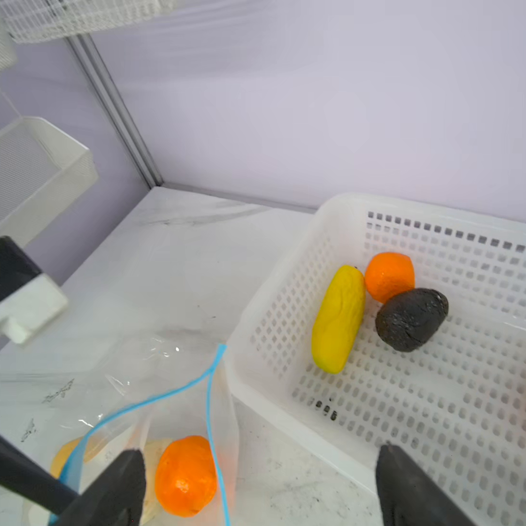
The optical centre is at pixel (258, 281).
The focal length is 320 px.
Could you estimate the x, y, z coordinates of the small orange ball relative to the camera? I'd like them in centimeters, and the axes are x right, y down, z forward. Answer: 15.2, -0.2, 36.9
